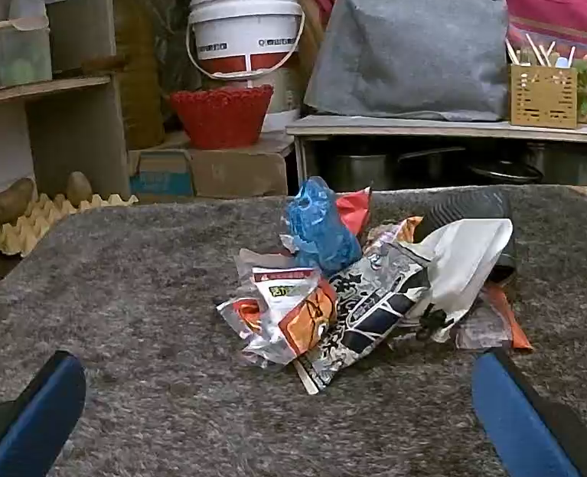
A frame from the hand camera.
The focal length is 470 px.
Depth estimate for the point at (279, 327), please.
27.4 centimetres
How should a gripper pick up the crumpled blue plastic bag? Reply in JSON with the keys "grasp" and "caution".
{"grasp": "Come from above and pinch a bunched part of the blue plastic", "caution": "Lift slowly so that the wrappers next to it aren't dragged along"}
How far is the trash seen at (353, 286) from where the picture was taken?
32.3 centimetres
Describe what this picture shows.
A pile of crumpled wrappers and plastic bags sits on a grey fuzzy surface between two blue and black gripper fingers, with shelves, a bucket and other household items behind it.
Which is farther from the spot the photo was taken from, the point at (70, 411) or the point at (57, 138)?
the point at (57, 138)
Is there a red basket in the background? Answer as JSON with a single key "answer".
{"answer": "yes"}
